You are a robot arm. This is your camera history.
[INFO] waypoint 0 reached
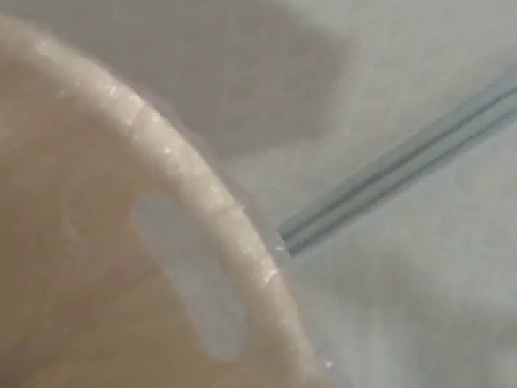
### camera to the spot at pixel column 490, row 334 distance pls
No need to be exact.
Approx. 0.79 m

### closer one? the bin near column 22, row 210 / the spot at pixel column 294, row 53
The bin near column 22, row 210

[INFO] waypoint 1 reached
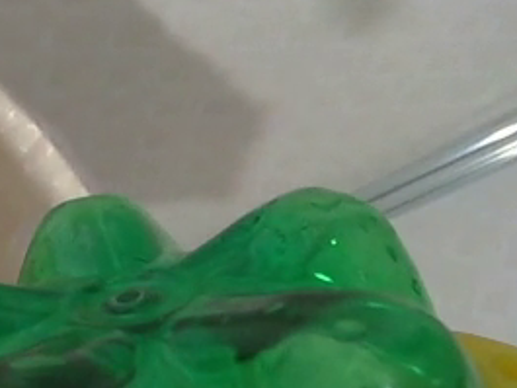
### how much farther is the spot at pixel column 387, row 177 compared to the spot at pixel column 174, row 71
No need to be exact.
Approx. 0.22 m

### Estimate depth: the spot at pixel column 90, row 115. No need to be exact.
Approx. 0.66 m

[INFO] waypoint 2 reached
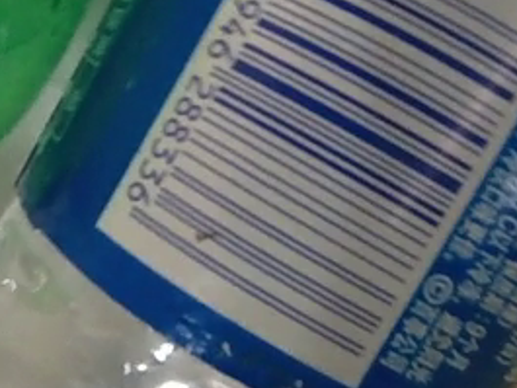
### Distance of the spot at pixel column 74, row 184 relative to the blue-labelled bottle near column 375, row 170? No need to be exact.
Approx. 0.03 m

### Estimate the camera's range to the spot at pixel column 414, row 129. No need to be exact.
Approx. 0.06 m

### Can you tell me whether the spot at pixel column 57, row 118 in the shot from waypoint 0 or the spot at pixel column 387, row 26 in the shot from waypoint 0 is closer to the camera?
The spot at pixel column 57, row 118 in the shot from waypoint 0

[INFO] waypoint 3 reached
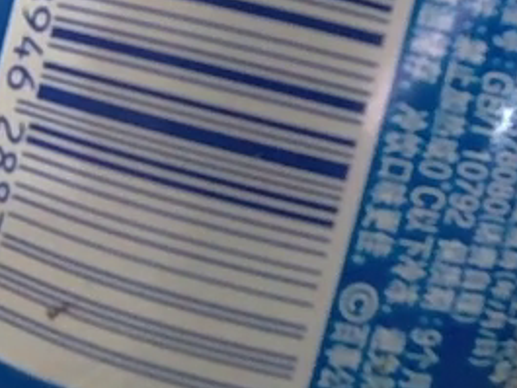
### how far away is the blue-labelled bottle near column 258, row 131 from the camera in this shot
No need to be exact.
Approx. 0.05 m

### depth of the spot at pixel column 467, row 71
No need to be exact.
Approx. 0.05 m

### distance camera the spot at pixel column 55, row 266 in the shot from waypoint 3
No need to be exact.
Approx. 0.05 m

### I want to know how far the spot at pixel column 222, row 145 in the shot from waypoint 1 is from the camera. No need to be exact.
Approx. 0.74 m

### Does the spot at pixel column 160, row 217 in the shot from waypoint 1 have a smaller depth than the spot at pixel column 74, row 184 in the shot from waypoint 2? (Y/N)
N

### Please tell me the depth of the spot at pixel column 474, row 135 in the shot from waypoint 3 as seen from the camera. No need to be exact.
Approx. 0.05 m

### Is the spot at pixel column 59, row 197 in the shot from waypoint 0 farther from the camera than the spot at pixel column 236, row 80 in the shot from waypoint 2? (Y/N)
Y

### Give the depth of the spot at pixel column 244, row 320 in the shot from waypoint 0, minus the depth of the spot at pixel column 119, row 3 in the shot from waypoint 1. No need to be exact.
-0.20 m

